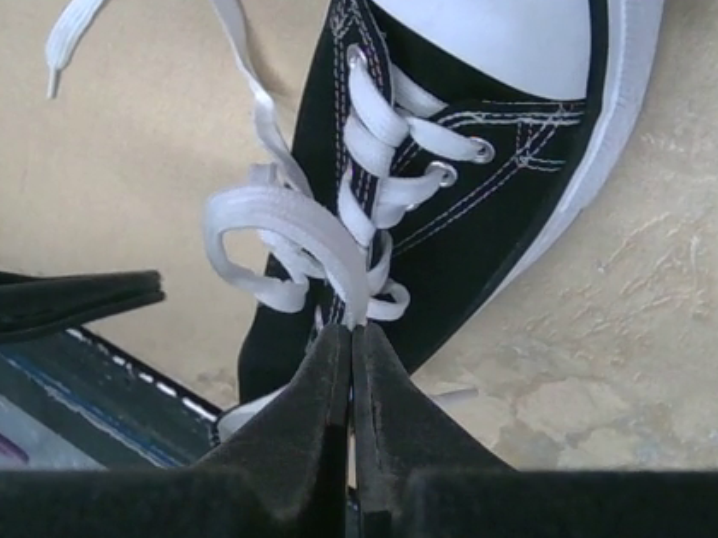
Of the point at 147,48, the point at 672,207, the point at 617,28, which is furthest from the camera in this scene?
the point at 147,48

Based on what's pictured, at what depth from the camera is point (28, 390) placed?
0.493 metres

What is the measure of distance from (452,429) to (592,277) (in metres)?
0.163

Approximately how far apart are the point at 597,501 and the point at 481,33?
0.520 feet

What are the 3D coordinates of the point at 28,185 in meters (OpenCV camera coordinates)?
(-0.172, -0.044, 0.384)

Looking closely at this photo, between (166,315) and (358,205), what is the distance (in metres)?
0.198

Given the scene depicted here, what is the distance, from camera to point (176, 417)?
420mm

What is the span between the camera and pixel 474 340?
279 mm

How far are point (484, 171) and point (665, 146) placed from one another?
2.04 inches

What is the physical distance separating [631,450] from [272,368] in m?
0.137

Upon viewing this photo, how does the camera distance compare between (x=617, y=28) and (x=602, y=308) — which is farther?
(x=602, y=308)

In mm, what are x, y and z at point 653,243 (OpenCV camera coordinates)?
(89, -8, 223)

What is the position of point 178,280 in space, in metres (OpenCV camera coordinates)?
(-0.087, 0.006, 0.357)

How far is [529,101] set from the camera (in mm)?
183

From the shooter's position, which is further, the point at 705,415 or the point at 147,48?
the point at 147,48

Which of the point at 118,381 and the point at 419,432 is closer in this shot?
the point at 419,432

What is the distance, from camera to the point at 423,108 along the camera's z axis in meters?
0.197

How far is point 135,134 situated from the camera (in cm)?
32.0

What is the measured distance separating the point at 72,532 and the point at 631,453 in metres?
0.265

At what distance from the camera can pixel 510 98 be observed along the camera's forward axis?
18.5cm

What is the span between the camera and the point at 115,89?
312 millimetres

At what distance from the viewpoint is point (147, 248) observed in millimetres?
357

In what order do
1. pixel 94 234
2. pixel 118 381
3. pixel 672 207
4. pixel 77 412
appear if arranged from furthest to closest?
pixel 77 412, pixel 118 381, pixel 94 234, pixel 672 207
